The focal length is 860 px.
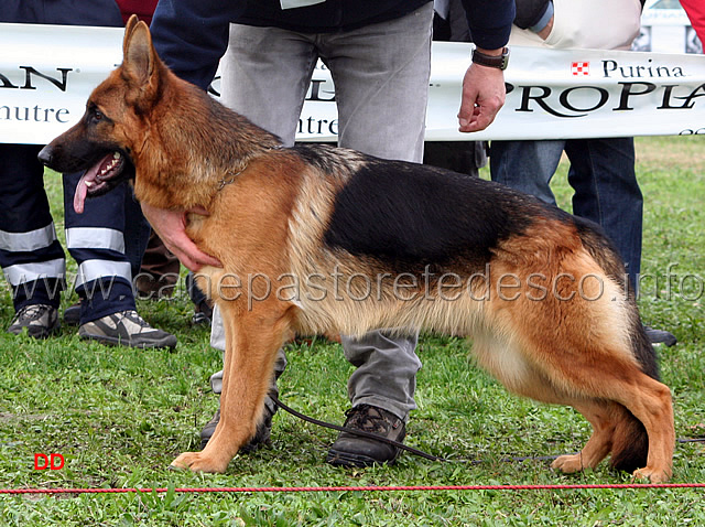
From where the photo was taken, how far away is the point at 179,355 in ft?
16.0

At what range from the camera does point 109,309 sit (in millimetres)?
5191

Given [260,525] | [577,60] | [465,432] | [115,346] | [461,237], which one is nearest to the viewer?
[260,525]

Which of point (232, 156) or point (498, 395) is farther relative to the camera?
point (498, 395)

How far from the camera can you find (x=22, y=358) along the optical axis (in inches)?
183

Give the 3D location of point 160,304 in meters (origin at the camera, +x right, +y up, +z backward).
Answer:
(-1.37, -0.29, -6.14)

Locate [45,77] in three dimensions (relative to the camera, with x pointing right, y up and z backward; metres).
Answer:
(-2.03, 1.23, -5.73)

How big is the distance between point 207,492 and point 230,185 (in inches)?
42.4

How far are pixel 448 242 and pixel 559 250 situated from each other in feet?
1.33

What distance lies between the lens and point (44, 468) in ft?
10.3

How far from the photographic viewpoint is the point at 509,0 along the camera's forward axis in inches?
142

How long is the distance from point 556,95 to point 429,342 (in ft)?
6.79

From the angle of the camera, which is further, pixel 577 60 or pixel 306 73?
pixel 577 60

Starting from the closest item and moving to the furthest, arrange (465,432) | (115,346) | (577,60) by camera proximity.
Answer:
(465,432), (115,346), (577,60)

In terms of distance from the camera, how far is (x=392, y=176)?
329 centimetres

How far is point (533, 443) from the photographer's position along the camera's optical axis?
3.75 metres

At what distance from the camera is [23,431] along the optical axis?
360cm

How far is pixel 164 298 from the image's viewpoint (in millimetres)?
6375

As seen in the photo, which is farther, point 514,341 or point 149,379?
point 149,379

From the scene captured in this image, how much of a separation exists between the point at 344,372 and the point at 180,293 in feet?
7.47

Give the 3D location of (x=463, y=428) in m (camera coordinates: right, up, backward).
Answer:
(0.50, -0.75, -3.92)

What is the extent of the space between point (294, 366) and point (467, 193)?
1.90m

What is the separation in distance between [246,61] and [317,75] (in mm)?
2457
